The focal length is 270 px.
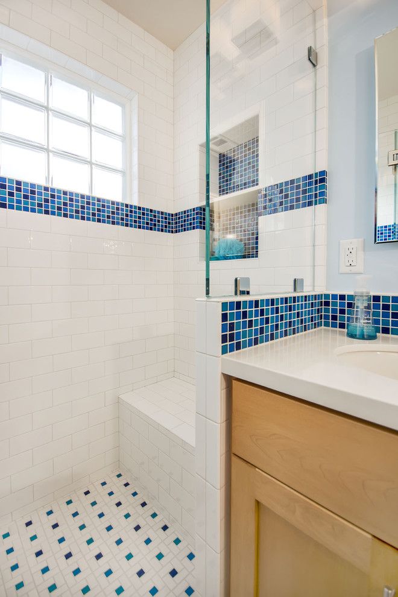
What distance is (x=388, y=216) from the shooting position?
1023 millimetres

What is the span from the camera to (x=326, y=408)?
559 millimetres

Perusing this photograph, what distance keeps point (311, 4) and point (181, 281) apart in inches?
62.7

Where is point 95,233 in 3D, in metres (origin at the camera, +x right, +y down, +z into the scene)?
(-0.64, -0.41, 1.70)

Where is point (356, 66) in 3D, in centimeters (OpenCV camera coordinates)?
(64, -94, 111)

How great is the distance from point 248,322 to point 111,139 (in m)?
1.84

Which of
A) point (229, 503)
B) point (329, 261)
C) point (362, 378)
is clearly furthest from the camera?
point (329, 261)

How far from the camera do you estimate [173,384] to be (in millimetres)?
2025

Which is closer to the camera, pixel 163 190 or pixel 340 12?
pixel 340 12

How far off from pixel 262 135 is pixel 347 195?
44cm

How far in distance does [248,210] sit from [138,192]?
1225mm

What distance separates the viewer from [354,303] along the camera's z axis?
1043 mm

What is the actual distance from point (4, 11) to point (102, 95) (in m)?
0.59

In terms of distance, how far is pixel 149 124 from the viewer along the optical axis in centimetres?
200

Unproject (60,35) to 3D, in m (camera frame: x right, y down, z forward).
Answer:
(-0.79, -1.49, 1.55)

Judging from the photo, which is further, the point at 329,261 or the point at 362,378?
the point at 329,261

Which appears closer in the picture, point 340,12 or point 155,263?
point 340,12

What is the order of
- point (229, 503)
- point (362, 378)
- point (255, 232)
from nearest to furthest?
point (362, 378) < point (229, 503) < point (255, 232)

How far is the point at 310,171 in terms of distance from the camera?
121cm

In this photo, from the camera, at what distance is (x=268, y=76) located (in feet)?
3.58

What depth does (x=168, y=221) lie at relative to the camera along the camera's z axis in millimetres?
2135

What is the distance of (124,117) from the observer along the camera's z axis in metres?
1.99

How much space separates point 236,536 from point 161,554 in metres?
0.72
